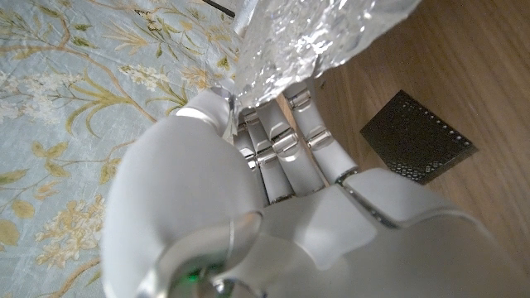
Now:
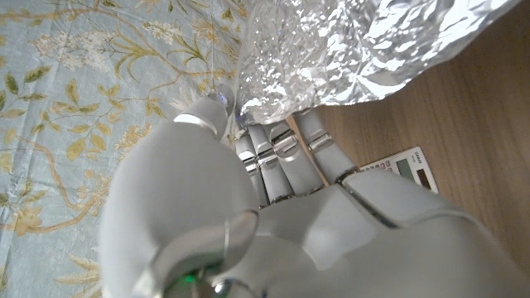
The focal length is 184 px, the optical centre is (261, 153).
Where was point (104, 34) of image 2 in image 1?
[65, 77]
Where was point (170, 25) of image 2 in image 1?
[155, 70]
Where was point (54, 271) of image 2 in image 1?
out of view
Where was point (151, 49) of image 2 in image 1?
[126, 96]
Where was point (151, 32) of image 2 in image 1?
[130, 77]
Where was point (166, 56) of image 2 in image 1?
[144, 105]
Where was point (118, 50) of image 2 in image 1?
[79, 96]
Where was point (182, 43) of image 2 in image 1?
[167, 90]
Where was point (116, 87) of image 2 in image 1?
[62, 145]
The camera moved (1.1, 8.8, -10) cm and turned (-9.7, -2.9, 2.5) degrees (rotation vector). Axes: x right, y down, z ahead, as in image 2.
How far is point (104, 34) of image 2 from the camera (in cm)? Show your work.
Match in image 1: (65, 77)
Lens distortion: small, but non-square pixels can throw off triangulation
Depth by eye ≈ 45.4 cm
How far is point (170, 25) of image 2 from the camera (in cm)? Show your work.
Match in image 1: (155, 70)
Lens distortion: small, but non-square pixels can throw off triangulation
Depth by eye ≈ 56.3 cm
